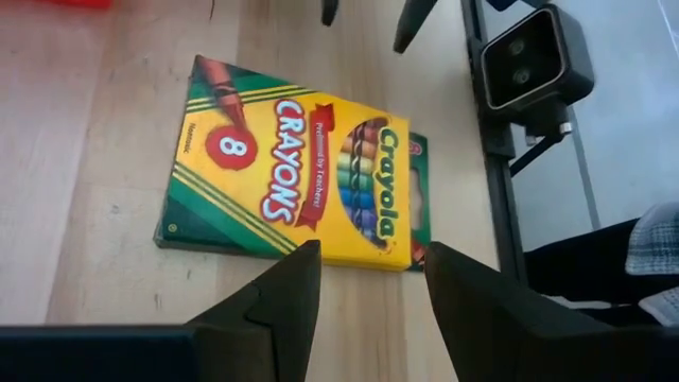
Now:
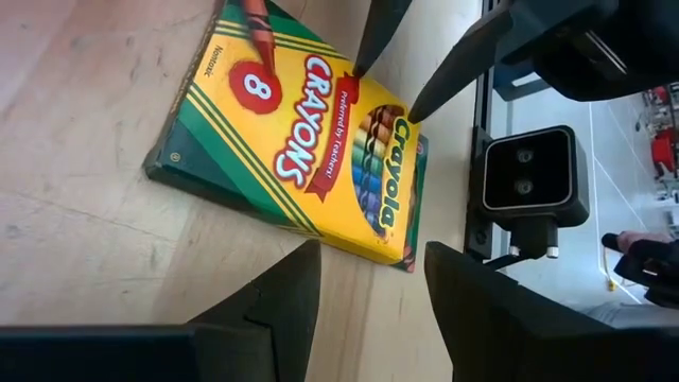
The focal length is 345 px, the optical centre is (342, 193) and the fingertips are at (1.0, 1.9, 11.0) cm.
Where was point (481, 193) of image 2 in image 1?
[485, 98]
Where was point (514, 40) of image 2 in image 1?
out of view
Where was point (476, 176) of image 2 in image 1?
[479, 83]
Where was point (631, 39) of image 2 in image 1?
out of view
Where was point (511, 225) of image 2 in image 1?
[525, 118]
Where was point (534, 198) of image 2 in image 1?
[533, 84]
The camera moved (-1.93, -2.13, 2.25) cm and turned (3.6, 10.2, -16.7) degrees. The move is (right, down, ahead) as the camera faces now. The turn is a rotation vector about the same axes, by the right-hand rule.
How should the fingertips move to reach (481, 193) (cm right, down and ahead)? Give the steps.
Same point in image 1: (485, 98)
Lens distortion: small
Corrected for the turn = (485, 98) rotated by (-3.6, -10.2, 16.7) degrees = (433, 159)
Shift in x = 433 - 481 = -48 px
Pixels from centre = 433 - 342 = 91 px
Depth = (focal length * move right - pixels from centre * move ahead) / shift = (345 * (-1.93) - 91 * 2.25) / (-48) = (-665.85 - 204.75) / (-48) = -870.6 / (-48) = 18.1 cm
Right of the camera = (x - centre x) * depth / focal length = (481 - 342) * 18.1 / 345 = 7.3 cm
Down from the camera = (y - centre y) * depth / focal length = (193 - 193) * 18.1 / 345 = 0.0 cm
From the fingertips = (right, down, depth) - fingertips = (7.3, 0.0, 18.1) - (1.0, 1.9, 11.0) = (6.3, -1.9, 7.1) cm
Would the fingertips close on that exact spot? no
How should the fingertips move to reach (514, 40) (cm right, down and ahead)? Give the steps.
Same point in image 1: out of view, so can't triangulate
Estimated depth ~ 14.0 cm
Right of the camera ~ 7.1 cm
Down from the camera ~ -6.3 cm
From the fingertips = (right, down, depth) - fingertips = (7.1, -6.3, 14.0) - (1.0, 1.9, 11.0) = (6.1, -8.2, 3.0) cm
Would the fingertips close on that exact spot? no
